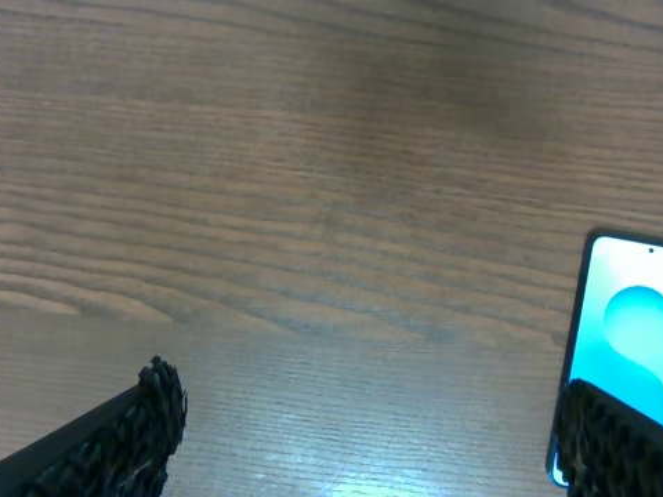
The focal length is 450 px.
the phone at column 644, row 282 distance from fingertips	24.8 cm
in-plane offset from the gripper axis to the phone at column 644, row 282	17.0 cm right; 6.7 cm down
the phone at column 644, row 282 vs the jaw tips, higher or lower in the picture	higher
